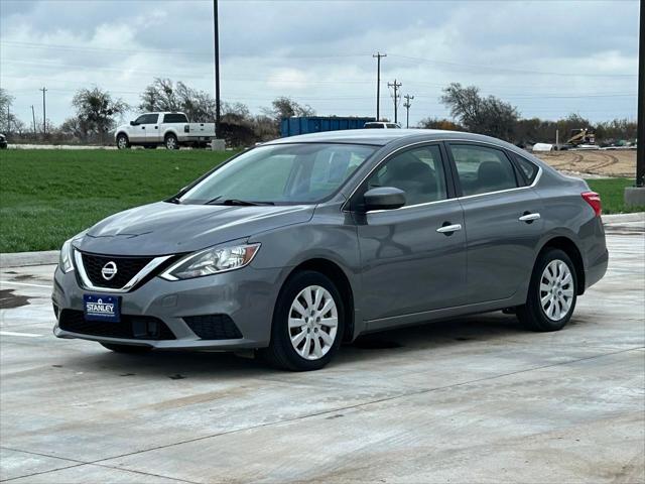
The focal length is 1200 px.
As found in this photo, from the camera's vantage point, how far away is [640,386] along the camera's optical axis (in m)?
7.60

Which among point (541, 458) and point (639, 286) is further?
point (639, 286)

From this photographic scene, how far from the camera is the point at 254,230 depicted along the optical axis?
26.1 feet

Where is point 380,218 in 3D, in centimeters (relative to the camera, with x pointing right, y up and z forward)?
(42, 17, 862)

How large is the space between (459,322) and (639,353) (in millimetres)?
2069

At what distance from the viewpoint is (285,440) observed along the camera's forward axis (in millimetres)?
6211

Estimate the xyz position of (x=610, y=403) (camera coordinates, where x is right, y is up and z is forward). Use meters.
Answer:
(1.71, -0.96, 7.10)

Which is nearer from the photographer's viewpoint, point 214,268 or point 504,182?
point 214,268

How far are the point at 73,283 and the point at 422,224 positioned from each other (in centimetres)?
258

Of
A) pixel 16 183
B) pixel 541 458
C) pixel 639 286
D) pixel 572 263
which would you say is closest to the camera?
pixel 541 458

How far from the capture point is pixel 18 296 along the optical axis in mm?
12586

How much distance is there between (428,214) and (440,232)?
0.17 metres

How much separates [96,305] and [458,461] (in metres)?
3.17

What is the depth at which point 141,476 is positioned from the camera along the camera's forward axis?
5555 millimetres

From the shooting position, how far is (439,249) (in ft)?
29.4

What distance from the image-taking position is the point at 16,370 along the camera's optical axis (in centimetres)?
841

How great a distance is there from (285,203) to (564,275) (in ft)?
9.14

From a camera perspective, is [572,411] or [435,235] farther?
[435,235]

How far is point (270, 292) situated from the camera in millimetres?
7883

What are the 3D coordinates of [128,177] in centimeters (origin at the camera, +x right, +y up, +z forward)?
(-543, 179, 3350)

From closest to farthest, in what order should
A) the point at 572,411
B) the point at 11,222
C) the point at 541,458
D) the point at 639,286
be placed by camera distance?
the point at 541,458 < the point at 572,411 < the point at 639,286 < the point at 11,222

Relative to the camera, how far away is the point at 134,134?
54.4m

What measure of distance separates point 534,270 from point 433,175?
4.27ft
